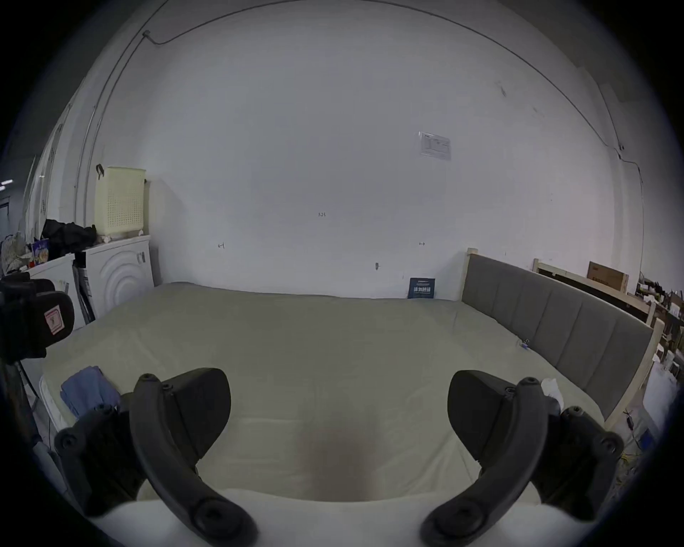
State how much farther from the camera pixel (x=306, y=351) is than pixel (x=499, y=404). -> Approx. 22.7 in.
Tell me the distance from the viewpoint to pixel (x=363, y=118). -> Approx. 38.6 in.
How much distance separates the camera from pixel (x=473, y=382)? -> Approx. 2.6 in.
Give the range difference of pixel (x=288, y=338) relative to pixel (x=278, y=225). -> Approx. -16.8 in.
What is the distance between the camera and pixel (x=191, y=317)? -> Approx. 28.1 in.
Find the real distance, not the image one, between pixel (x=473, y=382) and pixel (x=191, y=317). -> Approx. 38.4 in.
